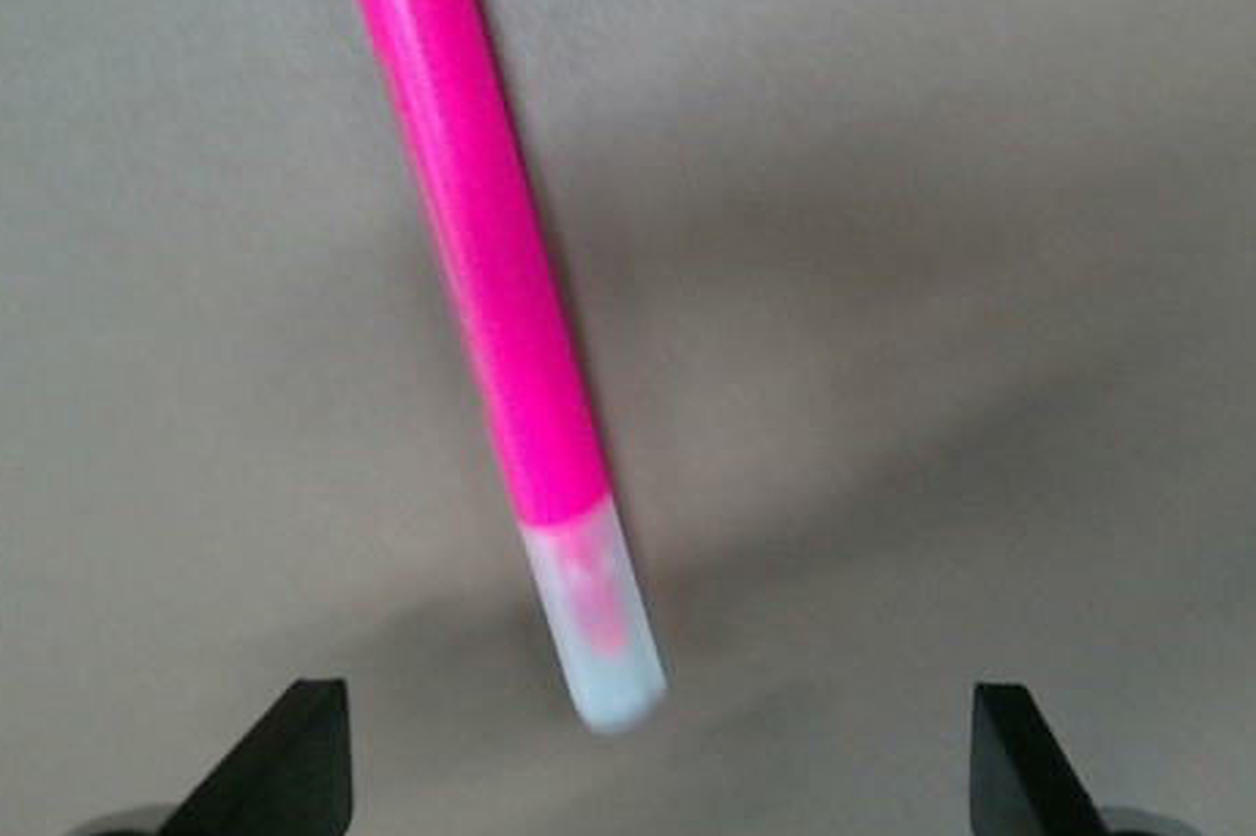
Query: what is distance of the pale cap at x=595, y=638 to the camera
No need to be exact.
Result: From where the picture was taken, the pale cap at x=595, y=638 is about 0.17 m away.
